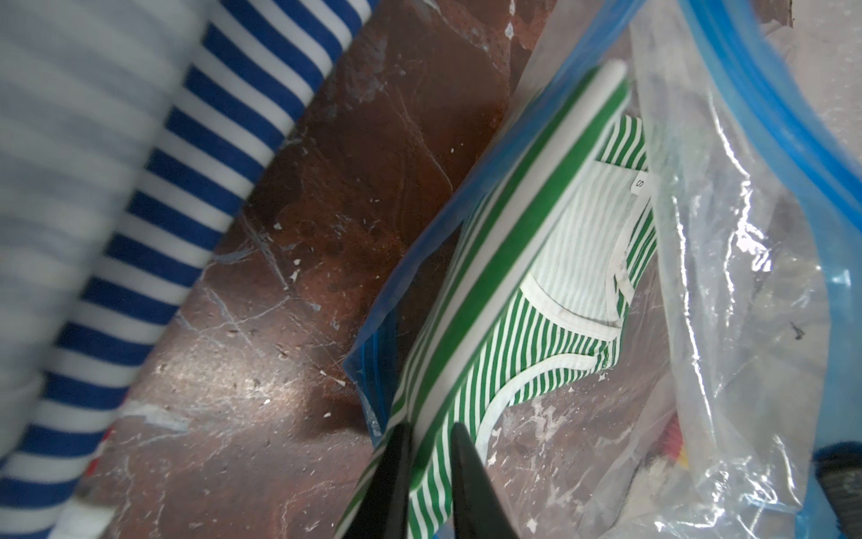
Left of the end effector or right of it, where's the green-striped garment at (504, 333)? right
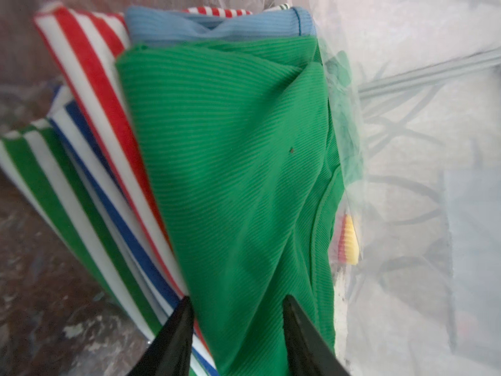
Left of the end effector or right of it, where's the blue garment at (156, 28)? left
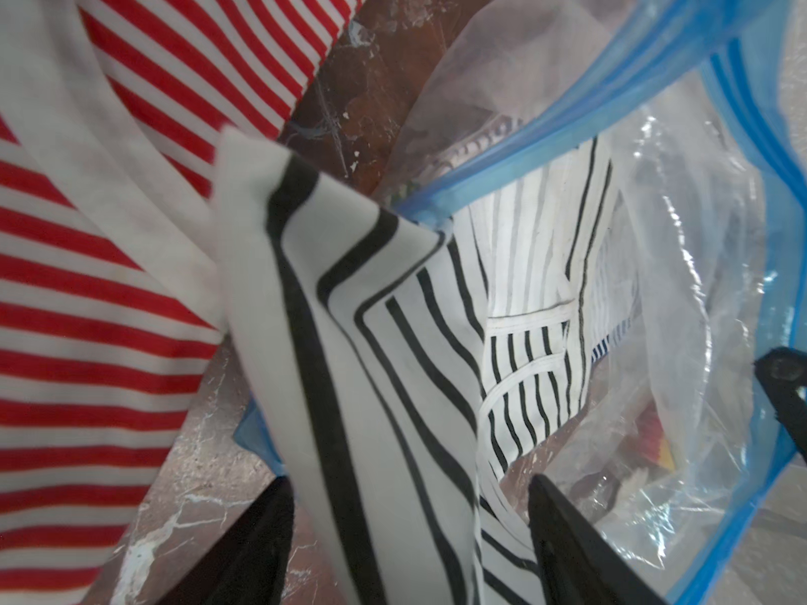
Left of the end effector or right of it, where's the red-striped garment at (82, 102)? left
